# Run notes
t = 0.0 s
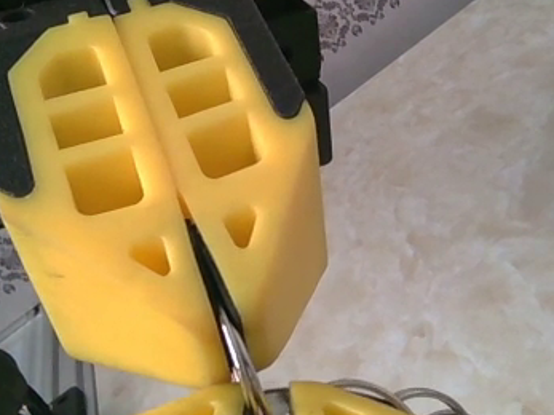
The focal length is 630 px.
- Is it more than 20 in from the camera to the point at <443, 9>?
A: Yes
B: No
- A
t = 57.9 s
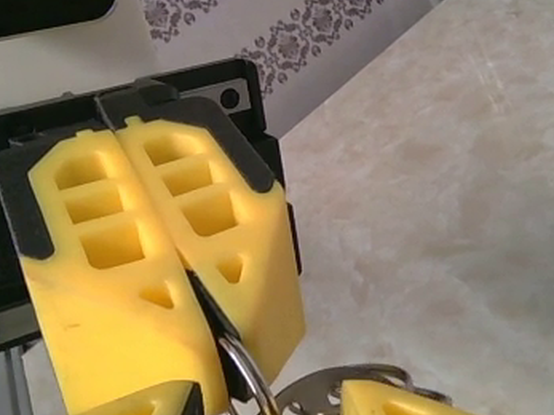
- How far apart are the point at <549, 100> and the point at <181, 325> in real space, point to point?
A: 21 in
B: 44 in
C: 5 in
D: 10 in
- A
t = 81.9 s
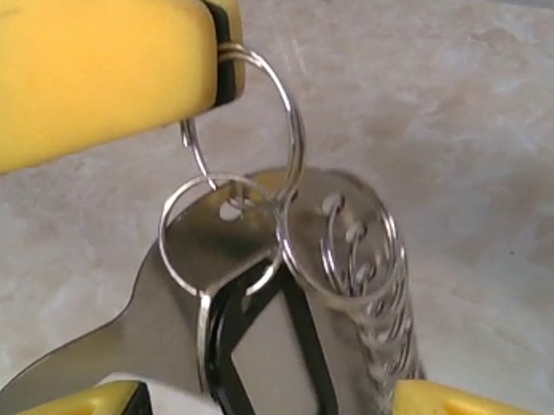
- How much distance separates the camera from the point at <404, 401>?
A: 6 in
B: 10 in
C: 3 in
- C
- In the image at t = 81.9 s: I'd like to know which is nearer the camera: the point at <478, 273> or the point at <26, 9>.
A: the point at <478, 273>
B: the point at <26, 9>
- B
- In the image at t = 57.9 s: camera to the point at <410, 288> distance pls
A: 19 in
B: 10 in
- A
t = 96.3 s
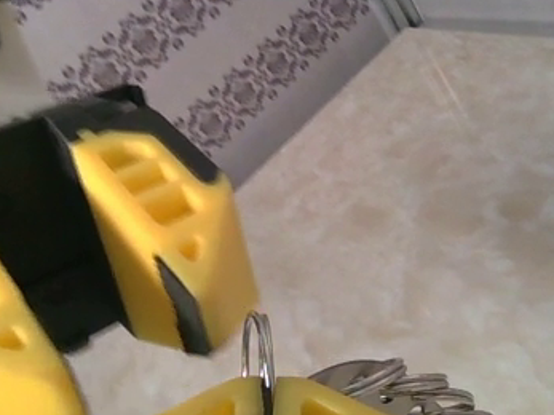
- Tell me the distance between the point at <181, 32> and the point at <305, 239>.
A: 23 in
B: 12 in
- B
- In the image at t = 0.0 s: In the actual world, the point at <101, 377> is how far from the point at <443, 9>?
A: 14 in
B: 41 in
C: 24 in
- C
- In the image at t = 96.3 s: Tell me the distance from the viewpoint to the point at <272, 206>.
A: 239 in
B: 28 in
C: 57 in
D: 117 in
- B
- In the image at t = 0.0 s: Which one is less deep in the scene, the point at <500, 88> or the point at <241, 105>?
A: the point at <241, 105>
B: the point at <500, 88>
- A
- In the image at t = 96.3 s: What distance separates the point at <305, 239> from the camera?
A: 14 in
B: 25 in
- B
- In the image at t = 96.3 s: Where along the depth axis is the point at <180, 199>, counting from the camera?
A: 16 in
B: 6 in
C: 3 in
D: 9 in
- B
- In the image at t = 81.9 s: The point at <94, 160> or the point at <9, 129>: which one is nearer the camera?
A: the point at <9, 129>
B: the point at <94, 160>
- A
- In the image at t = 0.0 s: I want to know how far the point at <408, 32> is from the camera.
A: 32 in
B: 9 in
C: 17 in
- A
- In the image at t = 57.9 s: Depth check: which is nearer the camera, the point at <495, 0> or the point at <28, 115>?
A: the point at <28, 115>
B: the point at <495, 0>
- A
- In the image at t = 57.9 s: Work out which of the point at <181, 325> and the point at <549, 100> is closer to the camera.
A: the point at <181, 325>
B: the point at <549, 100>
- A
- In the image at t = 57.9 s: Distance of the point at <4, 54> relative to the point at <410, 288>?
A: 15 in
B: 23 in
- A
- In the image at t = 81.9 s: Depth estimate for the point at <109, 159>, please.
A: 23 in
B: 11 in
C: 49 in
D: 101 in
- A
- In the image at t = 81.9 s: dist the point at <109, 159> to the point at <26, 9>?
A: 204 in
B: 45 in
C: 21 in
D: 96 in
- C
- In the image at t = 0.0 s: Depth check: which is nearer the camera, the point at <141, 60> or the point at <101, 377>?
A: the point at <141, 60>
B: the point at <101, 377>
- A
